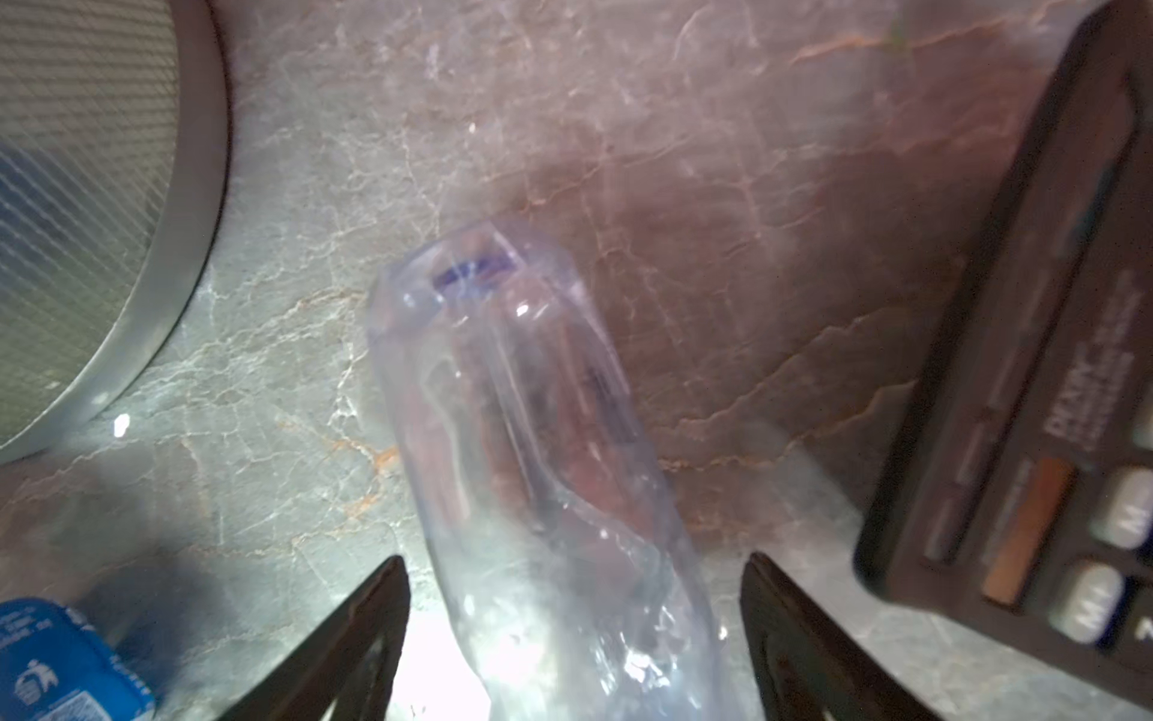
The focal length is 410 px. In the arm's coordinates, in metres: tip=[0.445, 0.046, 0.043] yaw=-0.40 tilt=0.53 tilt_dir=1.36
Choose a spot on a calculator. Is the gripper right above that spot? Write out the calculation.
Calculator: pixel (1010, 517)
Where the gripper would land: (575, 534)
Offset right in the picture ≈ 0.098 m
Offset up in the picture ≈ 0.015 m
Picture right, in the arm's axes = (cos(yaw), sin(yaw)) = (cos(-0.40), sin(-0.40)) = (0.921, -0.389)
Picture up, in the arm's axes = (-sin(yaw), cos(yaw)) = (0.389, 0.921)
Move = offset right × picture right + offset up × picture up = 0.098 × (0.921, -0.389) + 0.015 × (0.389, 0.921) = (0.096, -0.024) m
New position = tip + move = (0.445, 0.046) + (0.096, -0.024) = (0.541, 0.022) m
Length of the move = √(0.096² + (-0.024)²) = 0.099 m
Lined up (within 0.02 m)? 0.099 ≥ 0.02, so no
